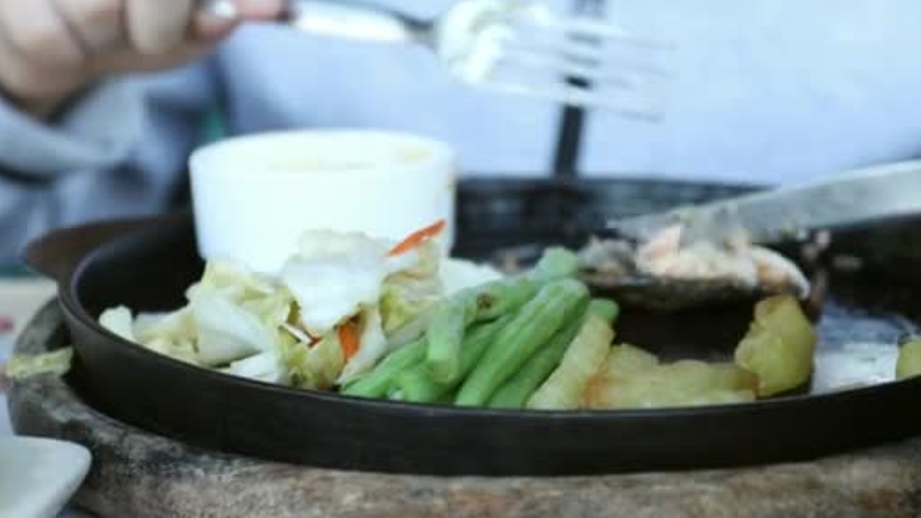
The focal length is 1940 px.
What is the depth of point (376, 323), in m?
0.515
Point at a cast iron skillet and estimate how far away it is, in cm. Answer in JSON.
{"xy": [513, 435], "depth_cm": 44.0}
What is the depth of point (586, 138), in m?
0.856
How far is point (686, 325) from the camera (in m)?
0.581
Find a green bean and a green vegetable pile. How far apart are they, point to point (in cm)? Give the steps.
Green bean: pixel (523, 337), depth ~ 49.9 cm
Green vegetable pile: pixel (490, 339), depth ~ 50.2 cm
Offset in the image plane ~ 0.8 cm
Depth offset = 50.2 - 49.9 = 0.3 cm
Straight-line distance = sqrt(offset in the image plane**2 + depth offset**2) = sqrt(0.8**2 + 0.3**2) = 0.9 cm
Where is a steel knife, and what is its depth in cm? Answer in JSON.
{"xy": [820, 203], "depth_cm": 62.1}
